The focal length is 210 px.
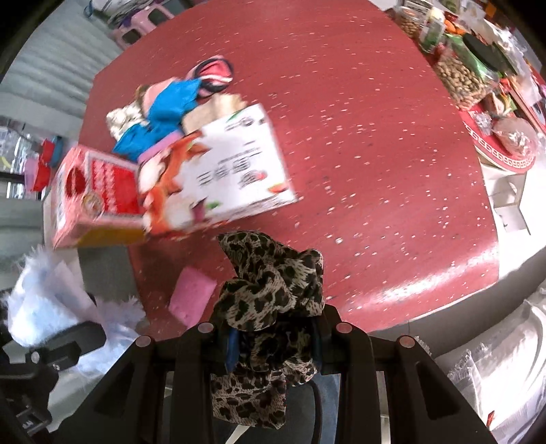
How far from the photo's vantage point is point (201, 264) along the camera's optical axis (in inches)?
9.53

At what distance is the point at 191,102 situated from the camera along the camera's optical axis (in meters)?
0.200

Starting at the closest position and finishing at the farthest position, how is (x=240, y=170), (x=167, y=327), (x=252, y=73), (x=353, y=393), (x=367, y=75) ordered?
(x=353, y=393)
(x=240, y=170)
(x=367, y=75)
(x=252, y=73)
(x=167, y=327)

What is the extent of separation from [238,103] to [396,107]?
0.631 feet

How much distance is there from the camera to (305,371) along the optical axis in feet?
0.273

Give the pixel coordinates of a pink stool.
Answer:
(136, 24)

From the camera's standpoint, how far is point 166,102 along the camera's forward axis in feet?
0.605

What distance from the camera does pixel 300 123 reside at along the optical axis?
0.717 ft

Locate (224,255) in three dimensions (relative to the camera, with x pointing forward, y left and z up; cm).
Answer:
(23.6, 5.9, -2.5)

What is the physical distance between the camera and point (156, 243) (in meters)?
0.256

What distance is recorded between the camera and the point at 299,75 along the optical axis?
21.8 cm

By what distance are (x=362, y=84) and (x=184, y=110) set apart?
22.0 cm

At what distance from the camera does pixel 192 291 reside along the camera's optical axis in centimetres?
22.4

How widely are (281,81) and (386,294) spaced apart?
0.945 feet

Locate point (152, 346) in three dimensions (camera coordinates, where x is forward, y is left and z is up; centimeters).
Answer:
(6.3, 4.7, -4.3)

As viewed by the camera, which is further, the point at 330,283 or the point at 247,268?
the point at 330,283

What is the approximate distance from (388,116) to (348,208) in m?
0.130

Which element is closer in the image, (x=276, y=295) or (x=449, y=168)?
(x=276, y=295)

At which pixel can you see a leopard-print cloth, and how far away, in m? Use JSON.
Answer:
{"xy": [273, 287], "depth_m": 0.076}
